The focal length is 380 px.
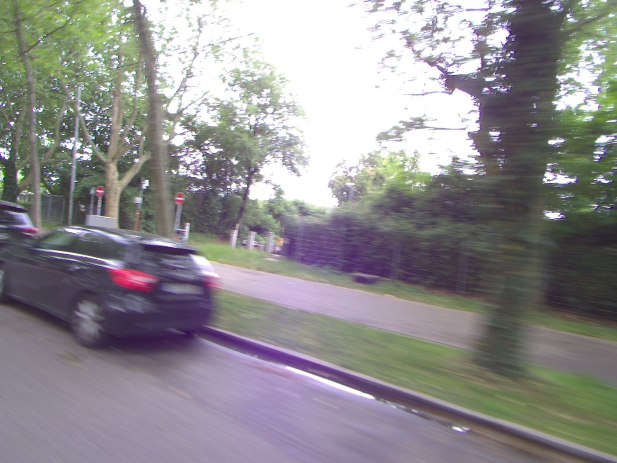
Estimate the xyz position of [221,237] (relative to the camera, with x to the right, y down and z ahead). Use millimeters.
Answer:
(-7320, 453, 32103)

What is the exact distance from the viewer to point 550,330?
9.28m

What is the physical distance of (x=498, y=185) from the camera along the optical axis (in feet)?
16.3

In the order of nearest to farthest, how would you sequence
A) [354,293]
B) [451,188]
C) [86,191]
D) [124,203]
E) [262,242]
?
[354,293] < [451,188] < [86,191] < [124,203] < [262,242]

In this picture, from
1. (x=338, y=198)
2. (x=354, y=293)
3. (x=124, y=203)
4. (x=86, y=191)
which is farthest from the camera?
(x=338, y=198)

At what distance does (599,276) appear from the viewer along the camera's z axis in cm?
1174

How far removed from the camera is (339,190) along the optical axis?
44968mm

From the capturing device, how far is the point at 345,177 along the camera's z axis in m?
48.6

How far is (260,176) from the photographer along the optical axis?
30.7m

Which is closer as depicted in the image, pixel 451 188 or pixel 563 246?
pixel 563 246

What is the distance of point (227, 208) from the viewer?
3223 centimetres

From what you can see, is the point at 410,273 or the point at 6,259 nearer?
the point at 6,259

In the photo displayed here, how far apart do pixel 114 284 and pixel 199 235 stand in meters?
25.7

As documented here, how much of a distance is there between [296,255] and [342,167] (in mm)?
34829

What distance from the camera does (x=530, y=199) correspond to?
16.1 ft

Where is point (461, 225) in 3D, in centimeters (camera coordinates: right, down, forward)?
(554, -22, 1387)

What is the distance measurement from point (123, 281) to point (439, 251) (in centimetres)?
1239

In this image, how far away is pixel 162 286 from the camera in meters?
4.75

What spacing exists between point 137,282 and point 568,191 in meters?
13.9

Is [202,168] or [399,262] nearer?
[399,262]

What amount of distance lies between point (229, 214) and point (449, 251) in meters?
21.6

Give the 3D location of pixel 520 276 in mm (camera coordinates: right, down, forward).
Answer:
(2790, 573, 5030)

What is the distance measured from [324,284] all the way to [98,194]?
16.1m
